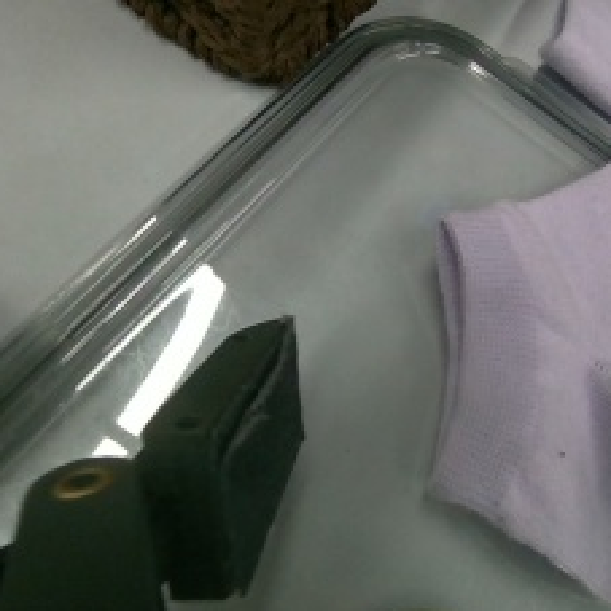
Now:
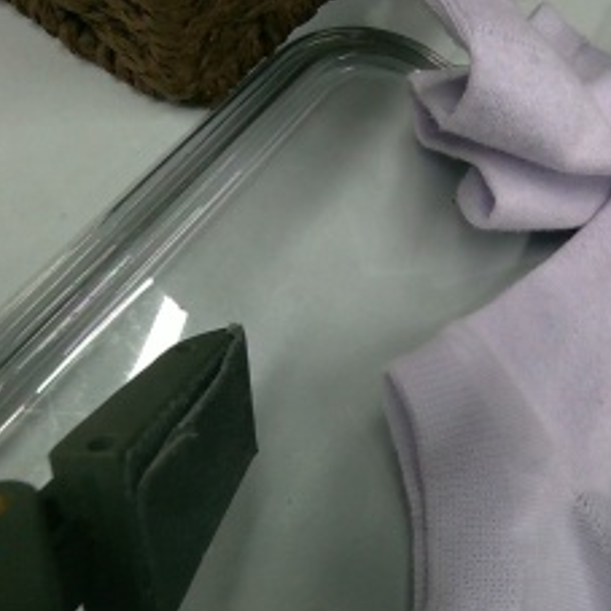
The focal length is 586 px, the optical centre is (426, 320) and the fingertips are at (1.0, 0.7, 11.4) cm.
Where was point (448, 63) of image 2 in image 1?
[497, 55]
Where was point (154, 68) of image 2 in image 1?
[236, 46]
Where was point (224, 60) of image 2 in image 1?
[295, 42]
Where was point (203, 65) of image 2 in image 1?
[277, 46]
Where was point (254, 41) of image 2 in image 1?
[321, 26]
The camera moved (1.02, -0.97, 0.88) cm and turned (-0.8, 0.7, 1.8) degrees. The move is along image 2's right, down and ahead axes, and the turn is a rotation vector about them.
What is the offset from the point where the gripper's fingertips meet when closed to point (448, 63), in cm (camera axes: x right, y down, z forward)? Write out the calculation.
Same point in image 1: (497, 55)
Lens distortion: small
With the camera's turn undone = (497, 55) rotated by (0.8, -0.7, -1.8) degrees = (482, 43)
Parallax in x = 482 - 448 = 34 px
Pixels from centre = 482 - 426 = 56 px
Depth = (focal length × move right - pixels from centre × move ahead) / parallax = (586 × 1.02 - 56 × 0.88) / 34 = (597.72 - 49.28) / 34 = 548.44 / 34 = 16.1 cm
Right of the camera = (x - centre x) × depth / focal length = (448 - 426) × 16.1 / 586 = 0.6 cm
Down from the camera = (y - centre y) × depth / focal length = (63 - 320) × 16.1 / 586 = -7.1 cm
From the fingertips = (right, down, depth) - fingertips = (0.6, -7.1, 16.1) - (1.0, 0.7, 11.4) = (-0.4, -7.8, 4.7) cm
Between the fingers? no
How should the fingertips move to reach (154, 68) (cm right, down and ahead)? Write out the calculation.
Same point in image 1: (236, 46)
Lens distortion: small
With the camera's turn undone = (236, 46) rotated by (0.8, -0.7, -1.8) degrees = (218, 41)
Parallax in x = 218 - 154 = 64 px
Pixels from centre = 218 - 426 = -208 px
Depth = (focal length × move right - pixels from centre × move ahead) / parallax = (586 × 1.02 - (-208) × 0.88) / 64 = (597.72 - (-183.04)) / 64 = 780.76 / 64 = 12.2 cm
Right of the camera = (x - centre x) × depth / focal length = (154 - 426) × 12.2 / 586 = -5.7 cm
Down from the camera = (y - centre y) × depth / focal length = (68 - 320) × 12.2 / 586 = -5.2 cm
From the fingertips = (right, down, depth) - fingertips = (-5.7, -5.2, 12.2) - (1.0, 0.7, 11.4) = (-6.7, -5.9, 0.8) cm
Between the fingers? no
